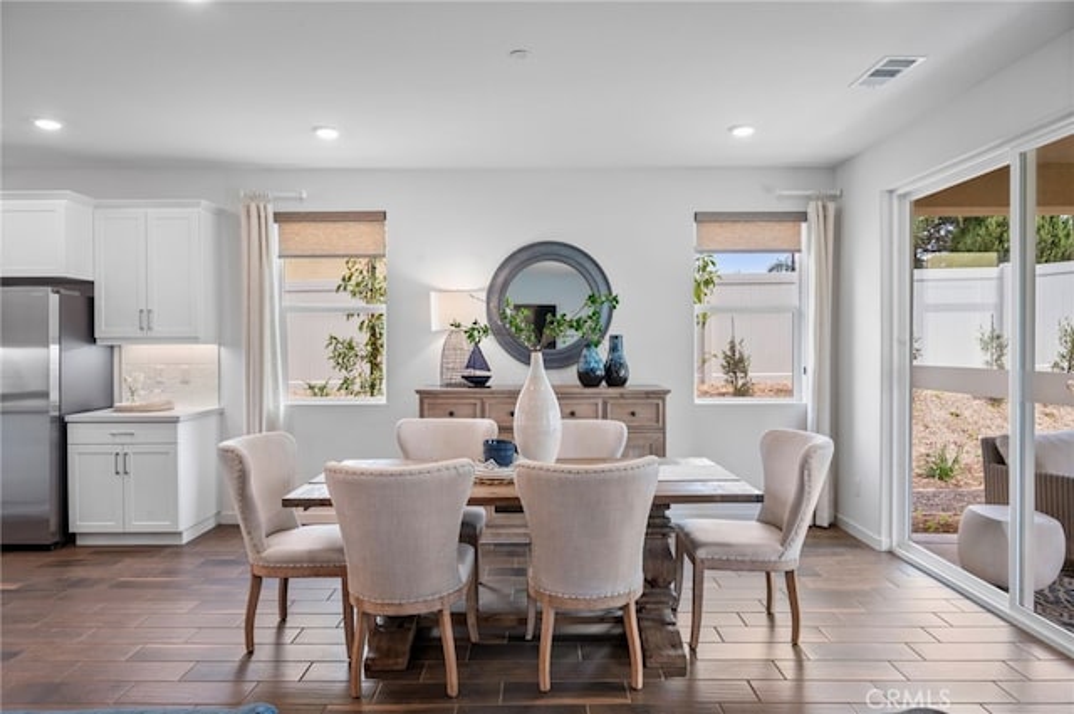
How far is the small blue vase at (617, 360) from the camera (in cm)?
476.2
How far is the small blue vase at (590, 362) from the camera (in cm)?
471.9
